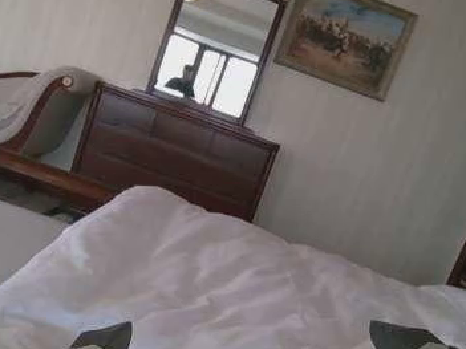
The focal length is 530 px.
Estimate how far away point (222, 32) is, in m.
3.481
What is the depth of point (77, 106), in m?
3.286
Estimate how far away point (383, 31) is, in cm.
351.4
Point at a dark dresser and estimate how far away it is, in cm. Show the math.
Location: (140, 139)
Edges: (84, 129), (266, 179)
Apparent span = sqrt((266 - 84)**2 + (179 - 129)**2) = 189 px
True span ~ 113.0 cm
Distance from the camera = focal length * true span / apparent span = 530 * 113.0 / 189 = 316.9 cm
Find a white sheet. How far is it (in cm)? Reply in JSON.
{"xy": [223, 299], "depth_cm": 95.3}
